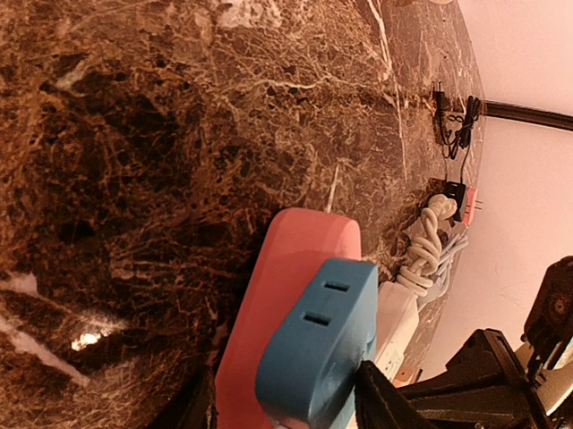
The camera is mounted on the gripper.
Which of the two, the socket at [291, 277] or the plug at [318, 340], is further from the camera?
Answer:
socket
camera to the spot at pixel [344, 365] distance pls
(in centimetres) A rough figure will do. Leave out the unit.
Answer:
8
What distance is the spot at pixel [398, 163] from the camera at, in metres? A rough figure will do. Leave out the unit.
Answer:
0.21
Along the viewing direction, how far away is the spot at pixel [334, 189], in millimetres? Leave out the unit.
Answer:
156
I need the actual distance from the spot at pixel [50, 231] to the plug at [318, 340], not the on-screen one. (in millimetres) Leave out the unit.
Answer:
74
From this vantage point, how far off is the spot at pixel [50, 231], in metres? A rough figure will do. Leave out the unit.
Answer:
0.06
